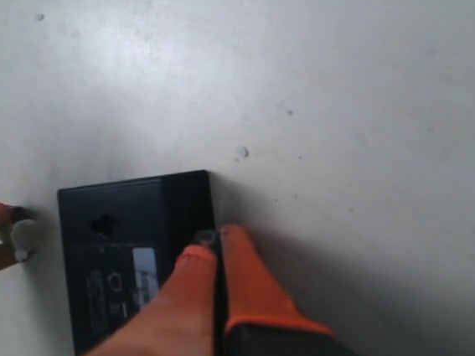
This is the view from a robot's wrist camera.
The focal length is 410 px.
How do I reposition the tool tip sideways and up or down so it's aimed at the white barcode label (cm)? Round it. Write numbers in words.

Left two centimetres; down zero centimetres.

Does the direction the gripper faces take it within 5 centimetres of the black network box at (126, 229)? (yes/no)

Yes.

